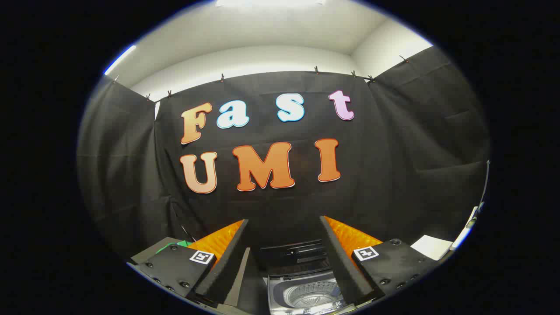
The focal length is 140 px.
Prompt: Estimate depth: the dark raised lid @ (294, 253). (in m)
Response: ~0.408 metres.

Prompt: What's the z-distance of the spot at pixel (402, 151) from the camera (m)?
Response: ~0.797 metres.

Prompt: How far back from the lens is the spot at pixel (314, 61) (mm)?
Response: ~1072 millimetres.

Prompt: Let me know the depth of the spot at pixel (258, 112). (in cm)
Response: ~94.2 centimetres.

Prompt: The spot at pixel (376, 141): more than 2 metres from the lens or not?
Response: No.

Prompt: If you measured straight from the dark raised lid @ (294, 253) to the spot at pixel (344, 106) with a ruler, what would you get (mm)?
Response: ~1143 millimetres.

